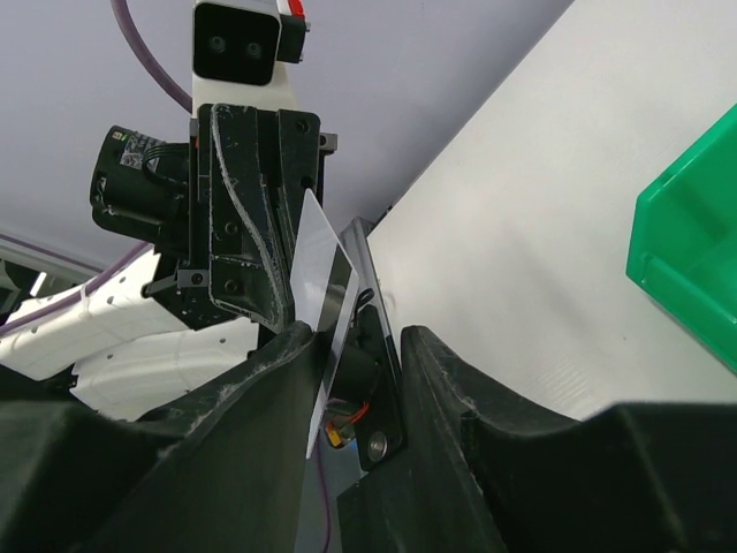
Q: How far does the camera sit from the surface at (361, 114), in centimetres? A rough figure will do.
A: Around 60 cm
Q: Work out how far the surface at (305, 262) is from the camera's viewpoint. (in centimetres) A rough figure will do.
A: Around 16 cm
Q: Which lies at the greater depth: the surface at (399, 57) or the surface at (587, 396)?
A: The surface at (399, 57)
Q: Quick one: the surface at (696, 113) or the surface at (373, 422), which is farther out from the camera?
A: The surface at (373, 422)
Q: 80 cm: is the surface at (585, 58) farther than that from the camera?
A: No
Q: dist the surface at (361, 114) to the surface at (696, 113), in centimetres? A rough figure will do.
A: Around 38 cm
